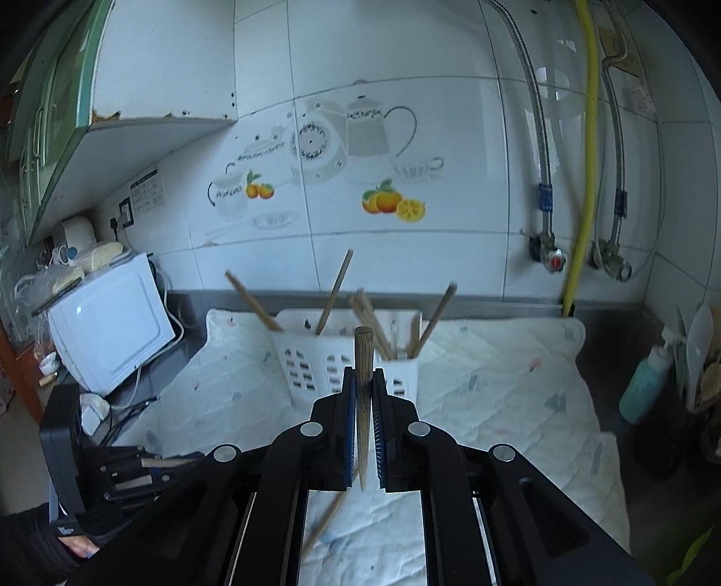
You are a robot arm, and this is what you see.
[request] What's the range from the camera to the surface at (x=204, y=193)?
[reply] Roughly 49.3cm from the viewpoint.
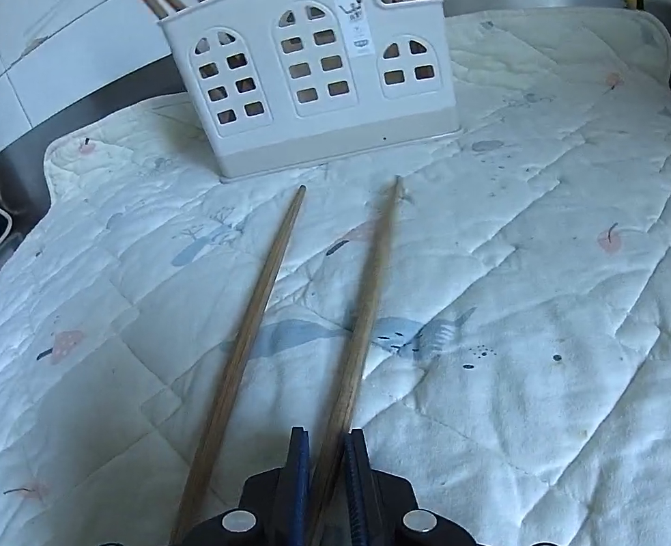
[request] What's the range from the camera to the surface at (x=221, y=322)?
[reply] Roughly 18.5cm from the viewpoint.
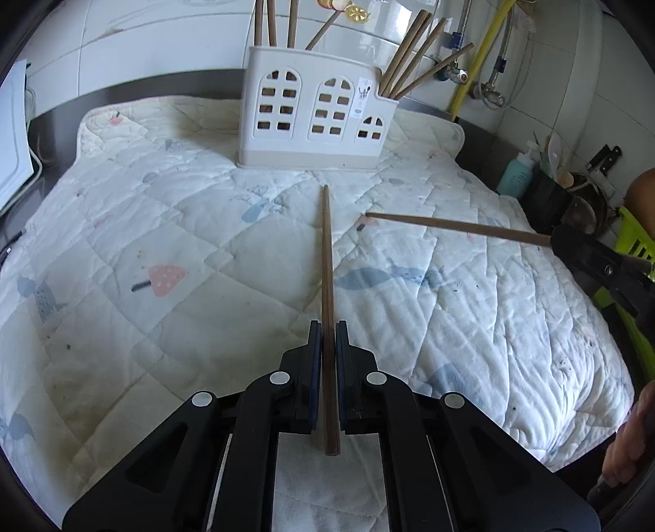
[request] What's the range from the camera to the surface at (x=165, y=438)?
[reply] Roughly 4.5cm from the viewpoint.
